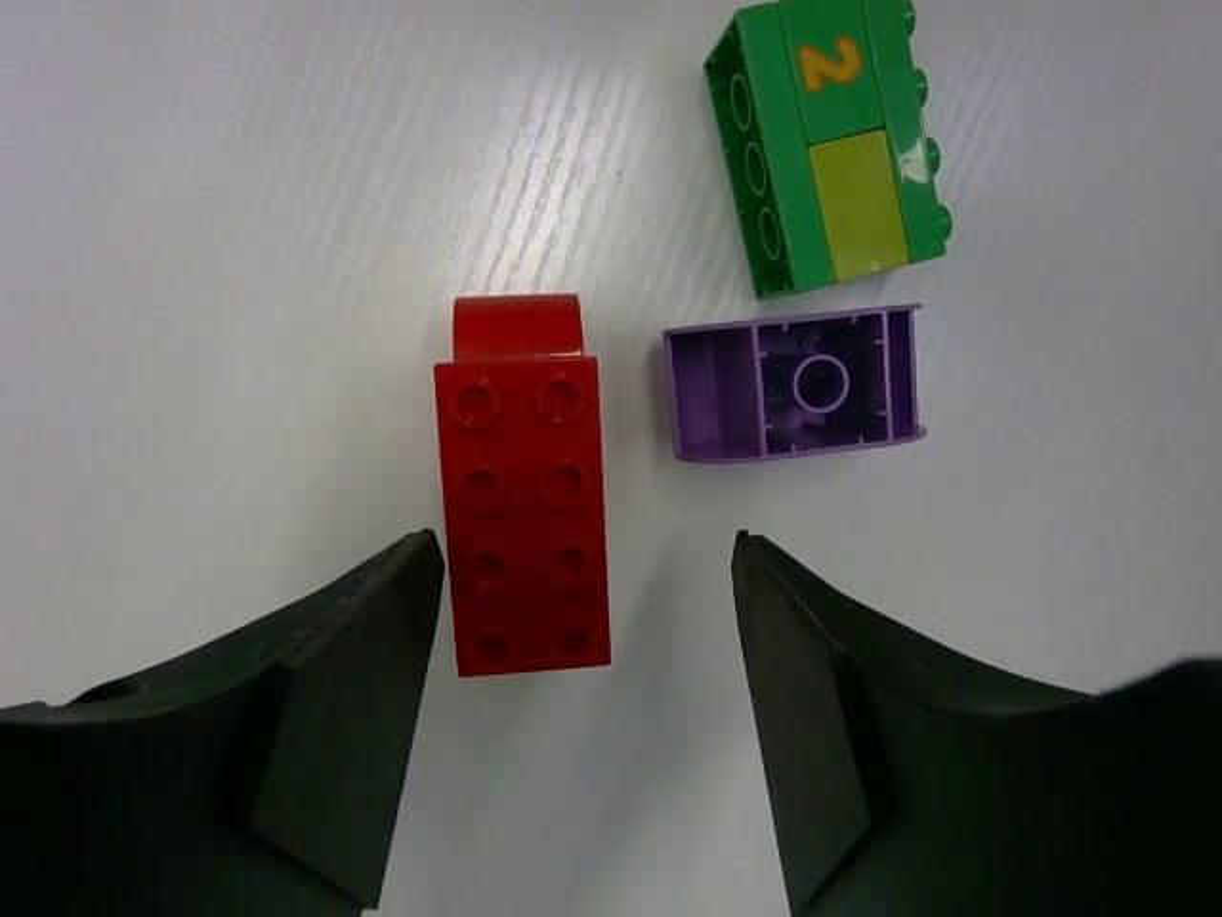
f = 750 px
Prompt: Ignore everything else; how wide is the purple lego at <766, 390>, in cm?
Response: 3.1 cm

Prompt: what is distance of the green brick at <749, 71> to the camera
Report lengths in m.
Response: 0.165 m

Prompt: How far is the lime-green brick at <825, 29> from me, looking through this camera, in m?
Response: 0.166 m

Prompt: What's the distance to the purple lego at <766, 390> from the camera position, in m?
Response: 0.176 m

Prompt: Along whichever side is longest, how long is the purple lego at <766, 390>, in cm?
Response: 5.8 cm

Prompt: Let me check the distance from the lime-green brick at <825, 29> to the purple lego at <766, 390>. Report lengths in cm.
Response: 8.1 cm

